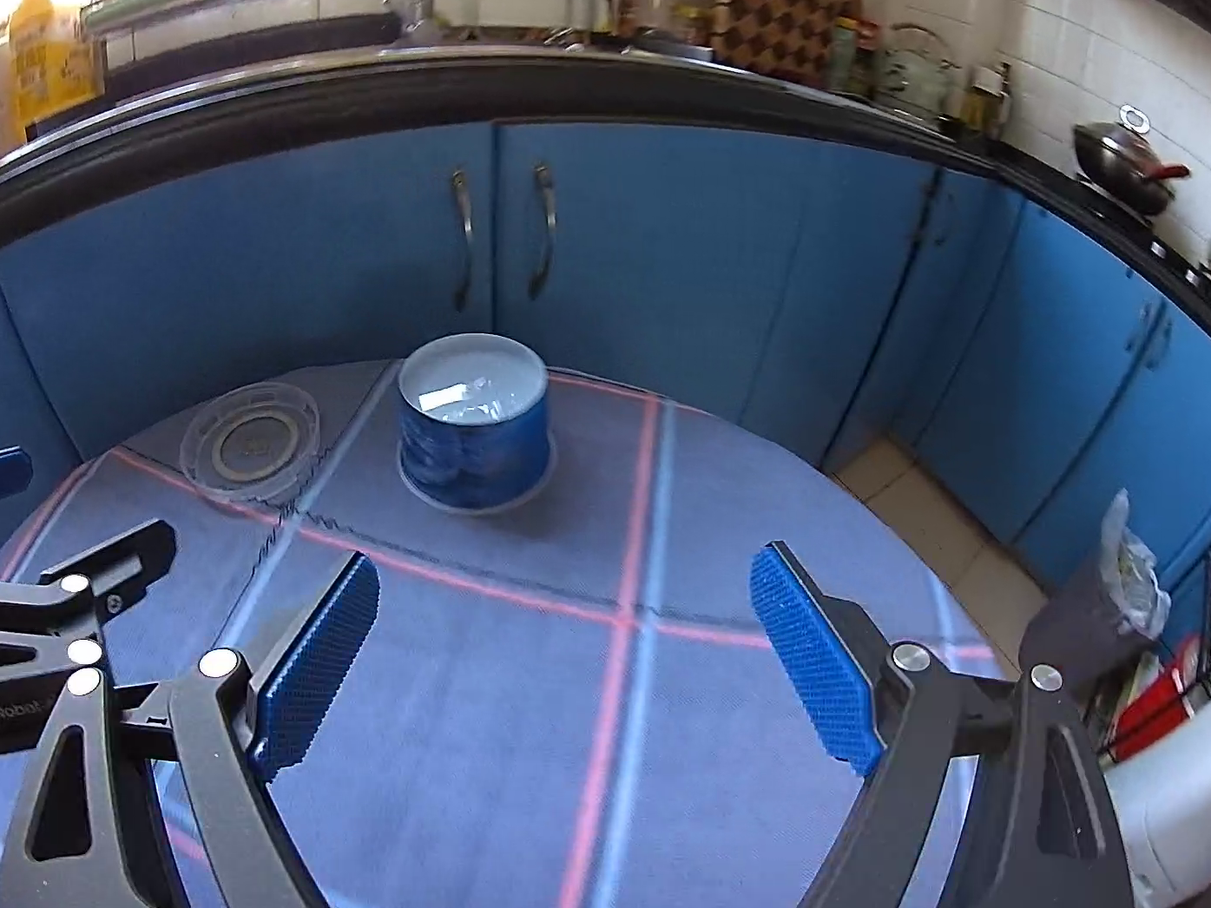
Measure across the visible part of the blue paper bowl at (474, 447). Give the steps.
Actual size: about 9.1 cm
Edge pixels: (473, 333), (477, 513)
Size in pixels = sqrt((477 - 473)^2 + (513 - 333)^2) = 180 px
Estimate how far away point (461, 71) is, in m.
0.30
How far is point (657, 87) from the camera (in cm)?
36.9
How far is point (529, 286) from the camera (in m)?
0.42
